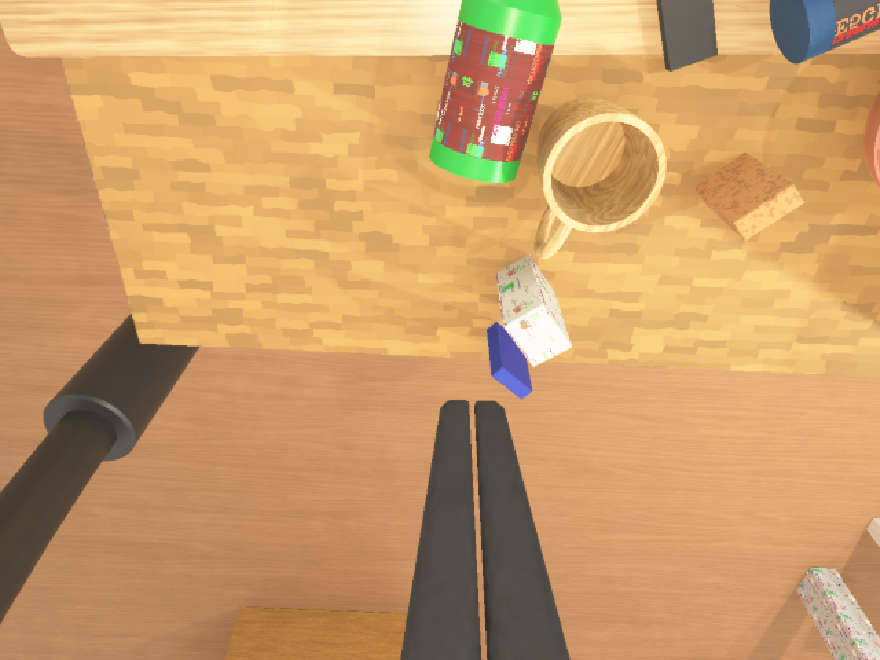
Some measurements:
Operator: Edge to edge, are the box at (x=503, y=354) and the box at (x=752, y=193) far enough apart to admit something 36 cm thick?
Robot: No
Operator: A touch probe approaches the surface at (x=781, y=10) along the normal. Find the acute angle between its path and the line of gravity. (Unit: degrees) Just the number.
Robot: 90
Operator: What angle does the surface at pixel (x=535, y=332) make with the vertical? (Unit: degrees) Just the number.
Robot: 90
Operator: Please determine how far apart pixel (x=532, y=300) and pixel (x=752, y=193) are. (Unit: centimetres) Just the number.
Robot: 17
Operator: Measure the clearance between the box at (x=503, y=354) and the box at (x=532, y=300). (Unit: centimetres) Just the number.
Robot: 2
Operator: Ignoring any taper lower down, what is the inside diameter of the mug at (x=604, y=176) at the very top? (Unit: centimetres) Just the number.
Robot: 7
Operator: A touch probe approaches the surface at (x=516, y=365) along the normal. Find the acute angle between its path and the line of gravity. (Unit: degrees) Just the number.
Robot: 90
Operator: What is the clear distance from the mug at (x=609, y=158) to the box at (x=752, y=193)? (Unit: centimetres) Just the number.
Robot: 6
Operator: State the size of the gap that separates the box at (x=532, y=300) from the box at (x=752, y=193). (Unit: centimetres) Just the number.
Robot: 14
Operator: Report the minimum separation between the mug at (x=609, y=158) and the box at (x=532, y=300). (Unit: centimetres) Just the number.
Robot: 2
